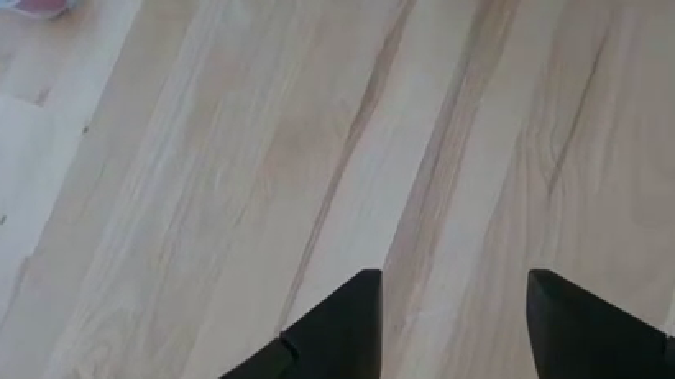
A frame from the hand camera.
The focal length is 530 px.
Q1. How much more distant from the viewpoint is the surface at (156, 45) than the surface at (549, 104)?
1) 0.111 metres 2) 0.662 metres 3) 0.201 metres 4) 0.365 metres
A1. 1

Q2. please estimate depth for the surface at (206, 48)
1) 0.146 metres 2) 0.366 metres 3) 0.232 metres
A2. 2

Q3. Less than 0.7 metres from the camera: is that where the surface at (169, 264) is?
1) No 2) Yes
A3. 2

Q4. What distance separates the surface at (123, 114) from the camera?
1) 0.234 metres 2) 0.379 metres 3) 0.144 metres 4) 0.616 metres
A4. 2

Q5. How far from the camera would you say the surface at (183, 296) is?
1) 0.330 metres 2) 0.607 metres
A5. 1

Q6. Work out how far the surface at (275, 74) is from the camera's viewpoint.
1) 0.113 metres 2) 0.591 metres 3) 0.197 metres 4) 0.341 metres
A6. 4

